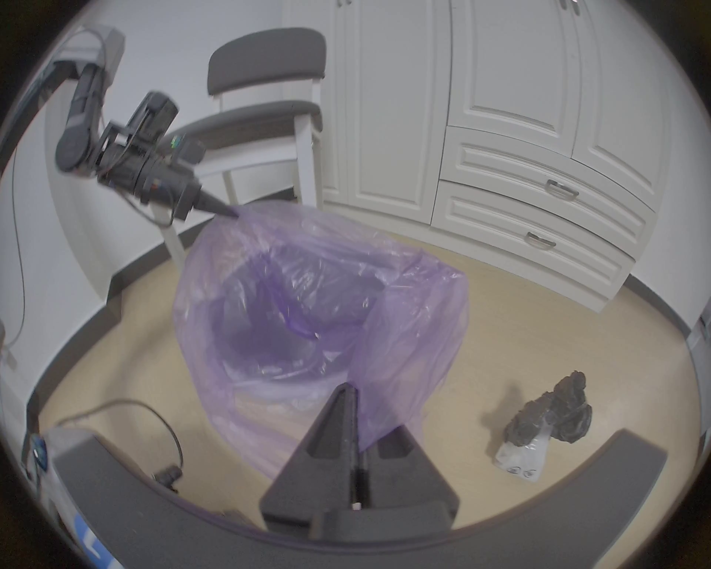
| point column 496, row 290 camera range | 54.4 cm |
| point column 390, row 141 camera range | 60.2 cm |
| point column 310, row 182 camera range | 30.4 cm |
